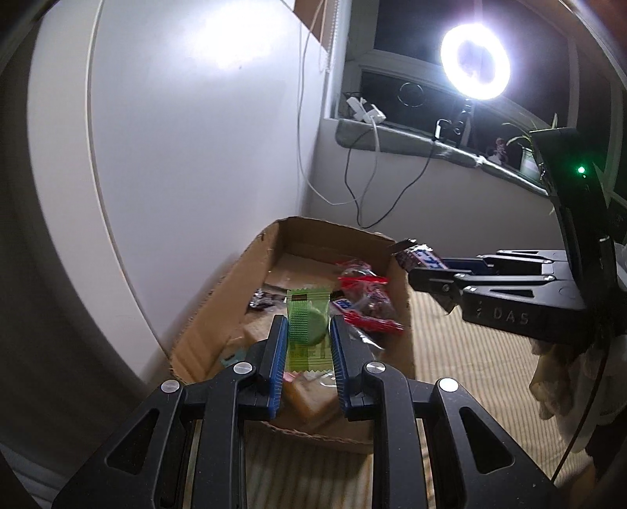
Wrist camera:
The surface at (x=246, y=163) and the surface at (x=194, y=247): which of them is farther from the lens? The surface at (x=246, y=163).
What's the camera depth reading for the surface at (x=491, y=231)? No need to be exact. 0.61m.
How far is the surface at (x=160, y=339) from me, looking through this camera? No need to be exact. 0.17m.
